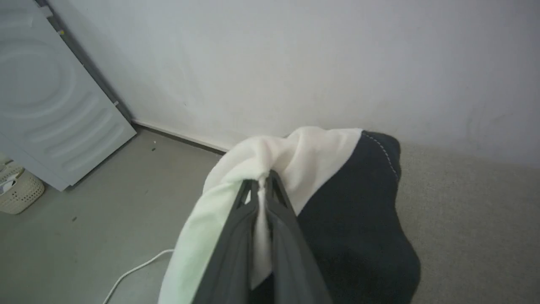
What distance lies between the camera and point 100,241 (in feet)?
2.508

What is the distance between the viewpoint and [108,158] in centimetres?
114.4

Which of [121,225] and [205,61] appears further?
[121,225]

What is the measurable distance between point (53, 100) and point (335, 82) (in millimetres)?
1178

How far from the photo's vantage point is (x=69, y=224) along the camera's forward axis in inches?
33.79

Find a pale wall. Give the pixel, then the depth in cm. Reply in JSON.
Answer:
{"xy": [295, 63], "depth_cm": 43.3}

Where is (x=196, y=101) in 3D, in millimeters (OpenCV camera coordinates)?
(-260, -172, 752)

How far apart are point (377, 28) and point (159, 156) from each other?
1.053 m

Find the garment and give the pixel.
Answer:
(337, 169)

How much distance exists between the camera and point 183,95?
2.527ft

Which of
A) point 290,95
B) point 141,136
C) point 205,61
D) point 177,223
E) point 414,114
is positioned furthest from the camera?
point 141,136

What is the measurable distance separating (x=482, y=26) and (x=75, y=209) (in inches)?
55.27

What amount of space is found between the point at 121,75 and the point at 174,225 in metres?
0.730

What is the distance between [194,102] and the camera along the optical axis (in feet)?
2.504

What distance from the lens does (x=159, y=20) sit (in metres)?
0.552

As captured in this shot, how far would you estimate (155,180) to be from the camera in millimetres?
928

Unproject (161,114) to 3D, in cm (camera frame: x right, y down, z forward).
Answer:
(-52.1, -16.8, 100.9)

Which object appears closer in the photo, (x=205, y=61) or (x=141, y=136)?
(x=205, y=61)

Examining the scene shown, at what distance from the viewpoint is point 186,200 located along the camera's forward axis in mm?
809
